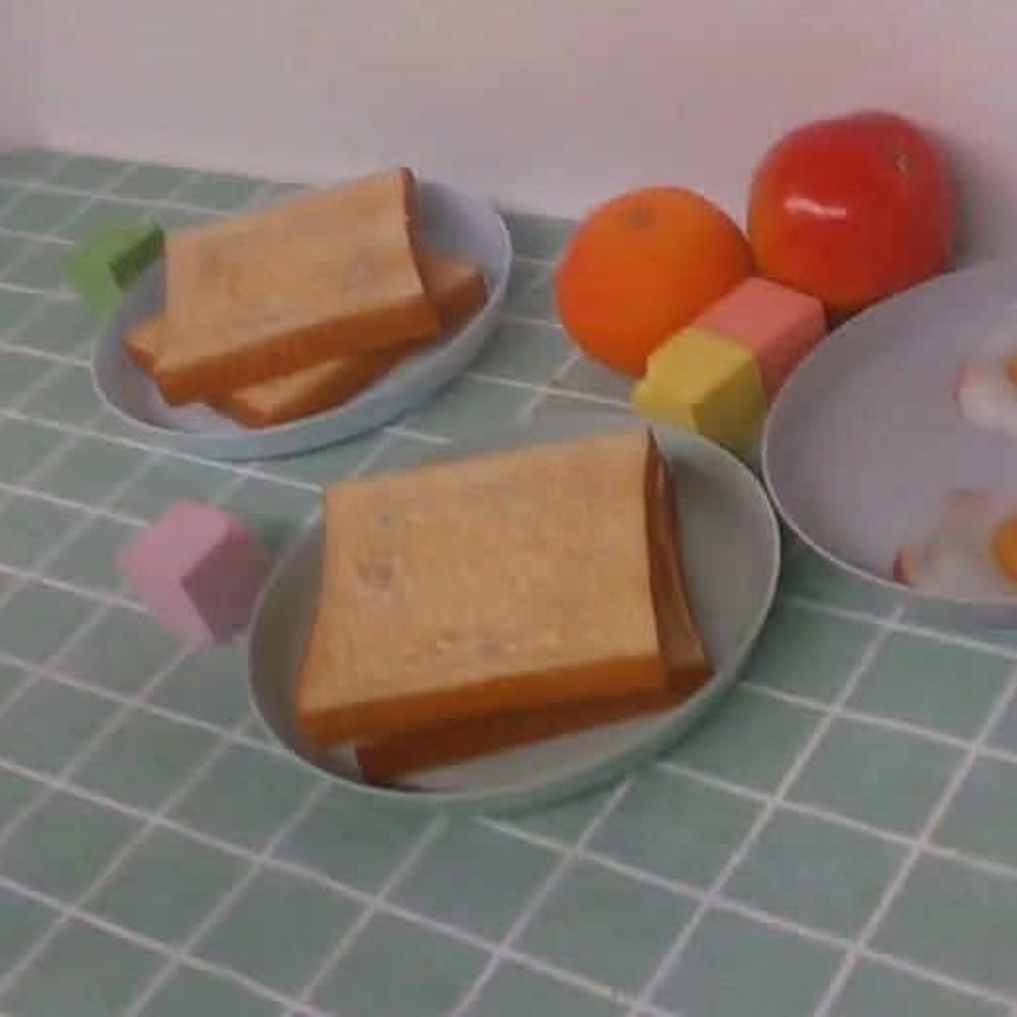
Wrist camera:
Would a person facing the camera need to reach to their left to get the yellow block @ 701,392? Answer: yes
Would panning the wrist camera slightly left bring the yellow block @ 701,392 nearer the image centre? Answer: no
